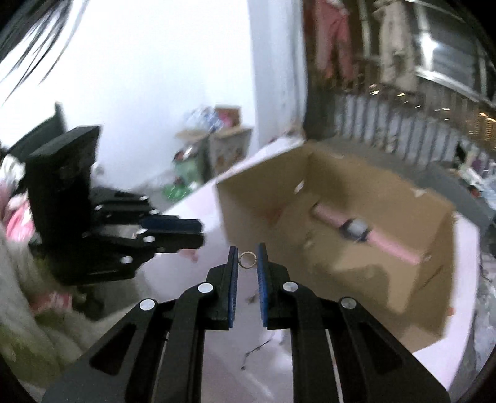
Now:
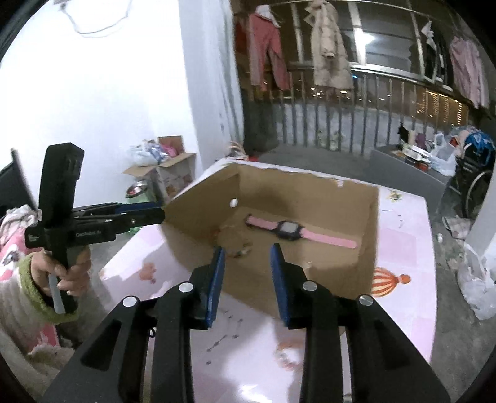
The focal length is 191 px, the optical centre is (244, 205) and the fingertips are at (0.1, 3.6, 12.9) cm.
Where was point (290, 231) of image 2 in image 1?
[358, 232]
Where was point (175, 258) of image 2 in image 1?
[227, 235]
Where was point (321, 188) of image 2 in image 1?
[397, 193]
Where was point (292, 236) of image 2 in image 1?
[359, 238]
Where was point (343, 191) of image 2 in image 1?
[418, 201]
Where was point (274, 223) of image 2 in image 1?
[342, 220]
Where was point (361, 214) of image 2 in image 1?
[430, 229]
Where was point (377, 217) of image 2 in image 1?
[452, 238]
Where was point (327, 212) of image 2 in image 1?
[398, 220]
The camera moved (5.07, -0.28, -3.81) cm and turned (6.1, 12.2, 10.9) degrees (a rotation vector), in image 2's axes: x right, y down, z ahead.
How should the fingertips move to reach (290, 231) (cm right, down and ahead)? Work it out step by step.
Match in image 1: (358, 232)
Lens distortion: too large to triangulate
Estimated depth: about 34.7 cm
Right of the camera: about 8.5 cm
Down from the camera: about 4.8 cm
From the fingertips = (right, down, depth) - fingertips = (8.5, 4.8, 34.7) - (0.1, 3.6, 12.9) = (8.4, 1.2, 21.8) cm
Would closing now pinch that exact spot? no
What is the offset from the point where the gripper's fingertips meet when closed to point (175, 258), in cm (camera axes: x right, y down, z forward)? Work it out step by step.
Match in image 1: (227, 235)
Lens distortion: too large to triangulate
Estimated depth: about 32.9 cm
Right of the camera: about -12.8 cm
Down from the camera: about 9.8 cm
From the fingertips = (right, down, depth) - fingertips = (-12.8, 9.8, 32.9) - (0.1, 3.6, 12.9) = (-12.9, 6.2, 20.0) cm
Would closing now pinch that exact spot? no
